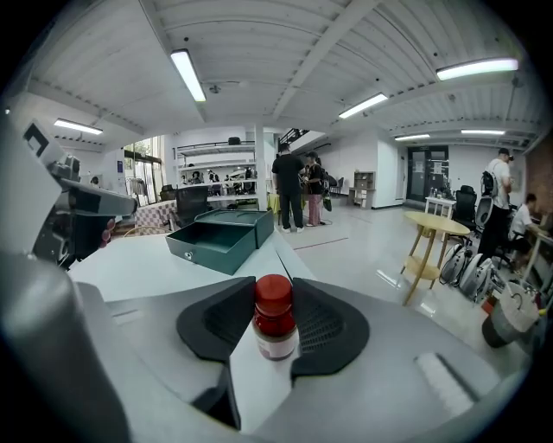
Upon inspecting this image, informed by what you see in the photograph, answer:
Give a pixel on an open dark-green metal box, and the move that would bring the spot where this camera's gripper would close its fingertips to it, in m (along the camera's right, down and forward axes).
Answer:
(216, 240), offset (-0.192, 0.027, 0.323)

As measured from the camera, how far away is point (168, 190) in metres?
3.451

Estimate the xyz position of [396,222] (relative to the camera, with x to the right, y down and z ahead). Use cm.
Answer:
(325.6, 13.4, 276.4)

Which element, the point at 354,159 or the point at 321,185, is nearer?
the point at 321,185

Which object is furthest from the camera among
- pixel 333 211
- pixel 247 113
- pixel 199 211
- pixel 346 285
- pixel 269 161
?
pixel 269 161

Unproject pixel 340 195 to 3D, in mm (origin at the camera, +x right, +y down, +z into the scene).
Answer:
(3117, -1058, 5707)

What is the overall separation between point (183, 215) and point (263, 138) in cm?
307.5

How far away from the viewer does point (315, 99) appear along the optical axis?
8.147ft

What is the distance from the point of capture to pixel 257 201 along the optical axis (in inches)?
161.40

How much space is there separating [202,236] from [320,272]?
143.1 centimetres

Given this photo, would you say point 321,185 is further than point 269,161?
No

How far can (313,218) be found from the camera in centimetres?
285.5

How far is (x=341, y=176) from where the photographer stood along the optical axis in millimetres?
5412

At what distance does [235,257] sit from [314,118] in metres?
4.855

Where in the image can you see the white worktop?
(130, 264)

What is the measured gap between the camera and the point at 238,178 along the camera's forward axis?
3.240m

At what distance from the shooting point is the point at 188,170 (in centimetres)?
288.7

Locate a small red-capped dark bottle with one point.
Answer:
[275,336]

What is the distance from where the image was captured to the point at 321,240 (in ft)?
7.334

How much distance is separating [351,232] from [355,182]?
3327 millimetres
